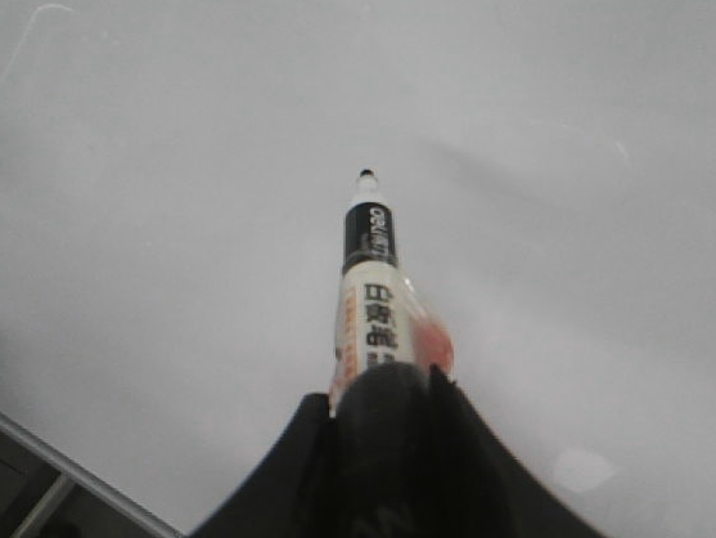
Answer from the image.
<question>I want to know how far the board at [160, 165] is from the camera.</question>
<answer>379 millimetres</answer>
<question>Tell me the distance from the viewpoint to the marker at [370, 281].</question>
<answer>152 millimetres</answer>
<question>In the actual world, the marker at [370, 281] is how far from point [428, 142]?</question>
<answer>176 millimetres</answer>
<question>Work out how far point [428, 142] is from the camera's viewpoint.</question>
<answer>312 millimetres</answer>
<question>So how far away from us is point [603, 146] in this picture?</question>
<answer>282 millimetres</answer>
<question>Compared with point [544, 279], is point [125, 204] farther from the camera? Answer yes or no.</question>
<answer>yes</answer>
